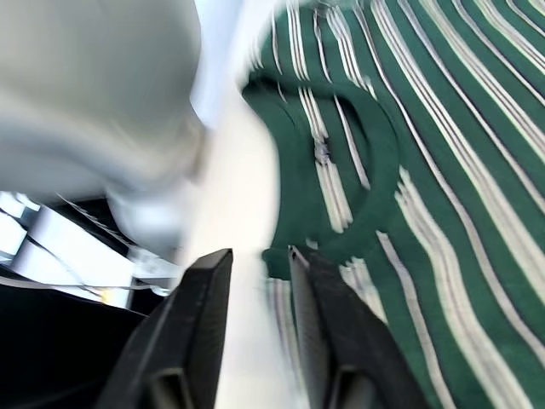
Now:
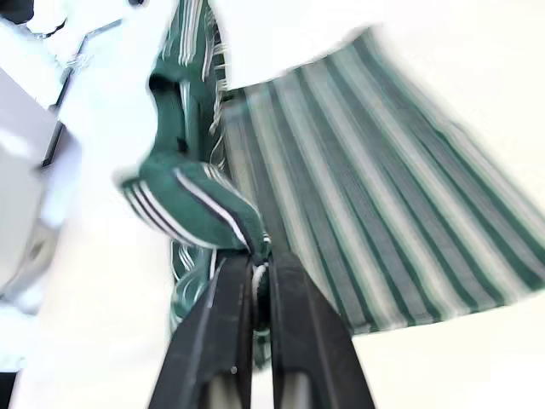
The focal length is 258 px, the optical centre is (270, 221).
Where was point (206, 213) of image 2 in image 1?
moved
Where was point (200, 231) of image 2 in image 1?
moved
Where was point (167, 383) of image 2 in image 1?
on the gripper
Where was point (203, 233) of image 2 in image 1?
moved
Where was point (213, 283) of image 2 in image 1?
on the gripper
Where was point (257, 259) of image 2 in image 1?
on the gripper
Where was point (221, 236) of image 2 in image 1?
moved
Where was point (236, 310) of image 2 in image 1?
on the gripper
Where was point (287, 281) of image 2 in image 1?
on the gripper
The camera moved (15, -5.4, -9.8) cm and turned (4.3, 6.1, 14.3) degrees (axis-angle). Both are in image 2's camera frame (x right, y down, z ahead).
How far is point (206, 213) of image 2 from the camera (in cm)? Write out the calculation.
In image 1: it moved, so can't triangulate
Depth by eye ≈ 9.3 cm
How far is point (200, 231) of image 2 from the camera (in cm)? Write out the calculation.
In image 1: it moved, so can't triangulate
Depth by eye ≈ 9.4 cm
